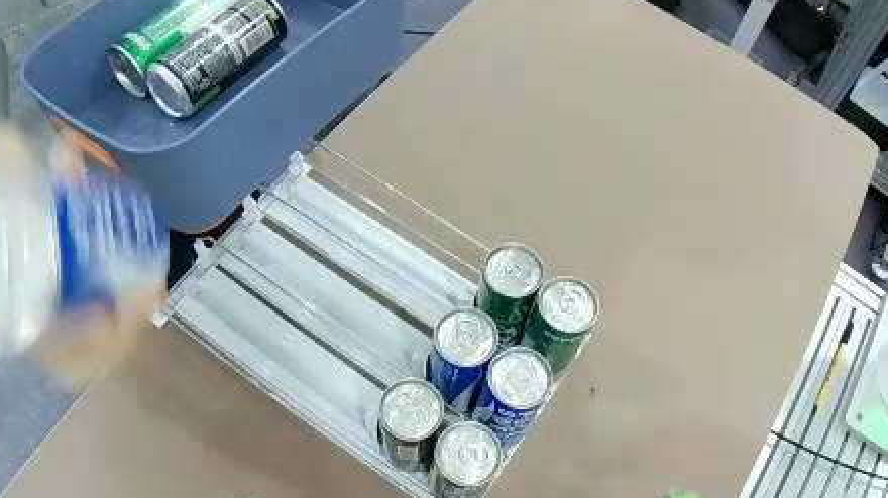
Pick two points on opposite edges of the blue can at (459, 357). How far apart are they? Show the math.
Physical size ≈ 4.5 cm
Edges: (433, 346), (484, 368)
Size in the image = sqrt((484 - 433)^2 + (368 - 346)^2) = 56 px
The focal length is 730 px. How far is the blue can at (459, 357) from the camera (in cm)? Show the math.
Distance = focal length * physical size / size in the image = 730 * 4.5 / 56 = 58.7 cm
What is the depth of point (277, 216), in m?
0.766
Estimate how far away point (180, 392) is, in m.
0.676
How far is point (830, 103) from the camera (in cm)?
182.1
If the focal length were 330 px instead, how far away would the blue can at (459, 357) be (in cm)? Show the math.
Distance = focal length * physical size / size in the image = 330 * 4.5 / 56 = 26.5 cm
